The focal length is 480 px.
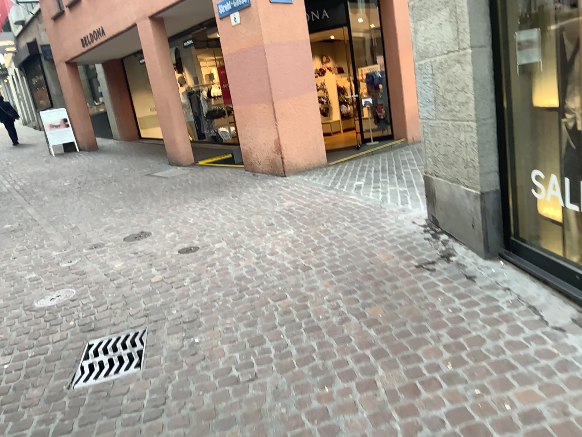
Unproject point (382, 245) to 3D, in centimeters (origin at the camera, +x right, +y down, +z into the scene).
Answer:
(75, 21, 379)

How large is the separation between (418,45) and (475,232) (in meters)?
1.46

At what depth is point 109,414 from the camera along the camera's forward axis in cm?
229

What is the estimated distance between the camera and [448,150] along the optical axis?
3.46 meters

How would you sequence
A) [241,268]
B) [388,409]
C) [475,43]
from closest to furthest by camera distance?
[388,409] → [475,43] → [241,268]

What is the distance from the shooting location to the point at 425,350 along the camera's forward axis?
236 centimetres

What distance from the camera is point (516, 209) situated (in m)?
3.16

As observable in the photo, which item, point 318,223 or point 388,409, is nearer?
point 388,409

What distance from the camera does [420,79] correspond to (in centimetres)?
371

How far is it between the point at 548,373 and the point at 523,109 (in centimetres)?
153

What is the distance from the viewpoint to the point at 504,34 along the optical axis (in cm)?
288

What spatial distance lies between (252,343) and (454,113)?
202cm

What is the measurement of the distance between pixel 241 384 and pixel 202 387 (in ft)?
0.65

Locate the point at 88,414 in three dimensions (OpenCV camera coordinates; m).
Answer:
(-0.94, 0.93, 2.31)

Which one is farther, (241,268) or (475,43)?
(241,268)

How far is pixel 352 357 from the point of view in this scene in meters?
2.41

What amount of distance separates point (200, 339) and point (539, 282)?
1999 mm

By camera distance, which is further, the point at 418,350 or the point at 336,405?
the point at 418,350

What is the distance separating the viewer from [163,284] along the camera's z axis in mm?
3744

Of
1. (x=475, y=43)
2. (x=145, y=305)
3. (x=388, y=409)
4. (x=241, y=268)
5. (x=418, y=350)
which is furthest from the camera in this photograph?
(x=241, y=268)

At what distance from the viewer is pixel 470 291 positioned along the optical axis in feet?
9.39

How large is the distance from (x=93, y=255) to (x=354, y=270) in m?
2.68

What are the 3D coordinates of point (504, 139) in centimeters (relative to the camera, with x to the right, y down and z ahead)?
(139, -51, 307)
